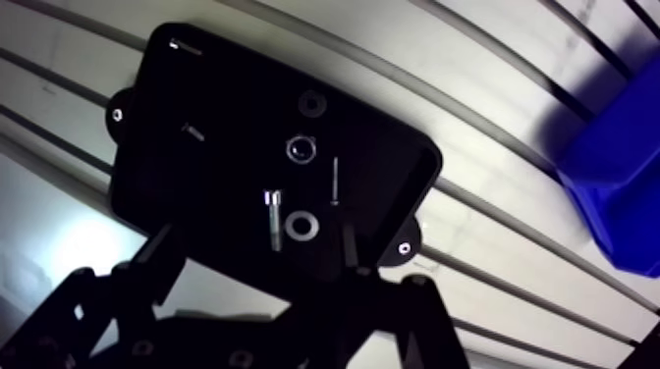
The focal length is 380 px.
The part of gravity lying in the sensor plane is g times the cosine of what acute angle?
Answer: 68 degrees
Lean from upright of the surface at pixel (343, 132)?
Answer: 90 degrees
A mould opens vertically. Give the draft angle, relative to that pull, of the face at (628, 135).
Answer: 1 degree
